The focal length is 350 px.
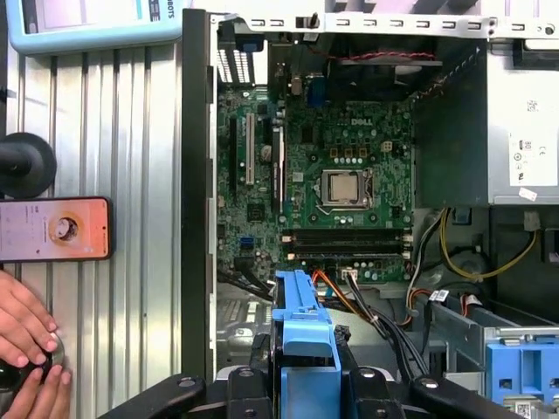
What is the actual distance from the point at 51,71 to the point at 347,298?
0.46 metres

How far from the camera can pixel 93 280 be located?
1.430 ft

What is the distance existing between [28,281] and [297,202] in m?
0.35

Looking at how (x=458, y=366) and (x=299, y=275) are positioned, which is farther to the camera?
(x=458, y=366)

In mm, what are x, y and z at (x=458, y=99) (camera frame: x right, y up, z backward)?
(178, 114, -342)

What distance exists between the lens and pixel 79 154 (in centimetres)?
43.7

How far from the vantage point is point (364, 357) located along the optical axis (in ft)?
1.47

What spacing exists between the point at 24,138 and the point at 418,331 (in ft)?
1.76

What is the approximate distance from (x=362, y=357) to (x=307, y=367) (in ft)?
1.18

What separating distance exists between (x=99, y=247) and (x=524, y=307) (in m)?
0.50

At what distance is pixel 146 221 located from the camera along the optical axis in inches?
17.24

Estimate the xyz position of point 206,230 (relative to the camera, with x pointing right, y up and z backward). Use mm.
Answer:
(-57, -13, -272)

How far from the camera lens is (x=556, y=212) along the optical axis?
329 millimetres

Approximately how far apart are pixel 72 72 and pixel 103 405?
16.84 inches

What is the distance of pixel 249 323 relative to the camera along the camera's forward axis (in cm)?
32.2

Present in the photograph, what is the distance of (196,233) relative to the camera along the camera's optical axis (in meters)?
0.27

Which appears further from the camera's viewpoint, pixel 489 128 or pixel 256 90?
pixel 256 90

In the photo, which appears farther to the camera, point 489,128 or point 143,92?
point 143,92

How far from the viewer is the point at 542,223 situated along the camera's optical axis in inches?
13.92

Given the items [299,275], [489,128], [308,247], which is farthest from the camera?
[308,247]

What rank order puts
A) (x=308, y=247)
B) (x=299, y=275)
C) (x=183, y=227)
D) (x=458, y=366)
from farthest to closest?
1. (x=308, y=247)
2. (x=458, y=366)
3. (x=183, y=227)
4. (x=299, y=275)

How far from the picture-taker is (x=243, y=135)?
0.43 metres

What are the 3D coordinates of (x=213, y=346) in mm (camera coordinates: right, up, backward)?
(-53, -106, -276)
